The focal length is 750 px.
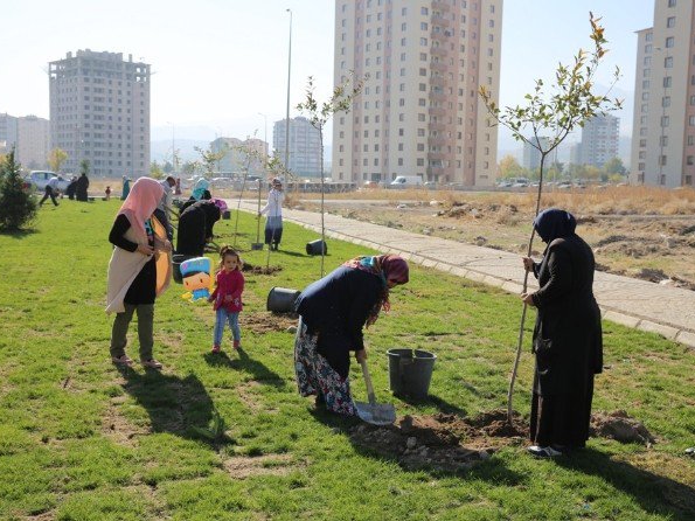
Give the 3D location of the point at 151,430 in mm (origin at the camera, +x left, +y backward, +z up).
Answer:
(1489, -5717, -1290)

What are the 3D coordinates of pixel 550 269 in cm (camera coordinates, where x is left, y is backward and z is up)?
(-139, -517, -6)

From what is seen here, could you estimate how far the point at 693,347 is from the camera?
9173 mm

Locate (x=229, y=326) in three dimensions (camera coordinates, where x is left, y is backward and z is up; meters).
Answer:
(1.40, -8.97, -0.79)

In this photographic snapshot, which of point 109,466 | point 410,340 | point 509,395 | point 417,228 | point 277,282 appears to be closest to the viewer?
point 109,466

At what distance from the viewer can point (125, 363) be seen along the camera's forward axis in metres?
7.60

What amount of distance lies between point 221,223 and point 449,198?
1770 cm

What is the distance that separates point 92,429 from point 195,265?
3.78 metres

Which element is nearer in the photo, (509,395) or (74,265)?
(509,395)

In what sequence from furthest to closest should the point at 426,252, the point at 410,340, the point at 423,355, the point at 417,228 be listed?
1. the point at 417,228
2. the point at 426,252
3. the point at 410,340
4. the point at 423,355

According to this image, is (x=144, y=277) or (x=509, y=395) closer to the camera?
(x=509, y=395)

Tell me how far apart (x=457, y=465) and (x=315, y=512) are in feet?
4.01

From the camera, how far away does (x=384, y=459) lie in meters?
5.20

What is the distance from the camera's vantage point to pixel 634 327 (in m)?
10.3

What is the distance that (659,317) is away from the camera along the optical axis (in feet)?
34.7

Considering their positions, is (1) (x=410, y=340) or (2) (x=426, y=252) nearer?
(1) (x=410, y=340)

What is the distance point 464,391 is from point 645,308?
538 centimetres

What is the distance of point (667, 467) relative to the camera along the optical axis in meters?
5.18

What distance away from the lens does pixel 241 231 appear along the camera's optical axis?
77.7ft

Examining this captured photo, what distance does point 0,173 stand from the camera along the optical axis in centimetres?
2313

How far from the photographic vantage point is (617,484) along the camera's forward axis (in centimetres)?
484

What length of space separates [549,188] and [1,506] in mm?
63141

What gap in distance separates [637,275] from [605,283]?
1710mm
